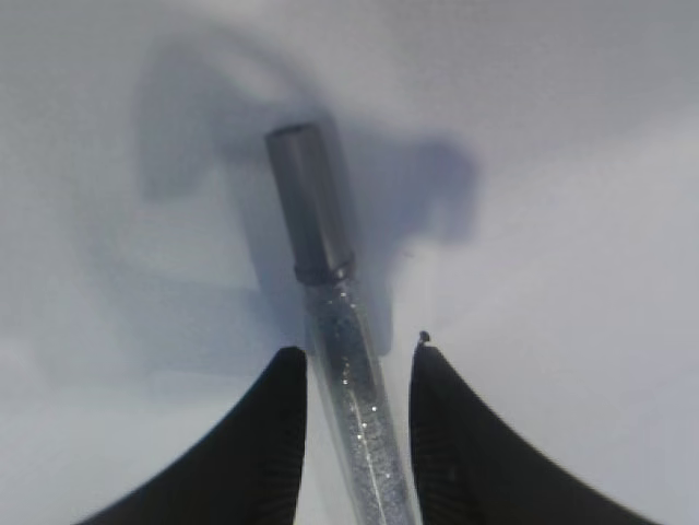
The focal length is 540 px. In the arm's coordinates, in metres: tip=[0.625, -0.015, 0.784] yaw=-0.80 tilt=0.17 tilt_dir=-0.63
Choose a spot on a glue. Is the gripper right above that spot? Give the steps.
Glue: pixel (340, 361)
Going straight down, the gripper lands at: (353, 364)
Offset right in the picture ≈ -0.004 m
Offset up in the picture ≈ 0.001 m
Picture right, in the arm's axes = (cos(yaw), sin(yaw)) = (cos(-0.80), sin(-0.80)) = (0.697, -0.717)
Picture up, in the arm's axes = (-sin(yaw), cos(yaw)) = (0.717, 0.697)
Move = offset right × picture right + offset up × picture up = -0.004 × (0.697, -0.717) + 0.001 × (0.717, 0.697) = (-0.002, 0.004) m
Target = tip + move = (0.625, -0.015) + (-0.002, 0.004) = (0.623, -0.011) m
Distance to move = √((-0.002)² + 0.004²) = 0.004 m
Lined up (within 0.02 m)? 0.004 < 0.02, so yes
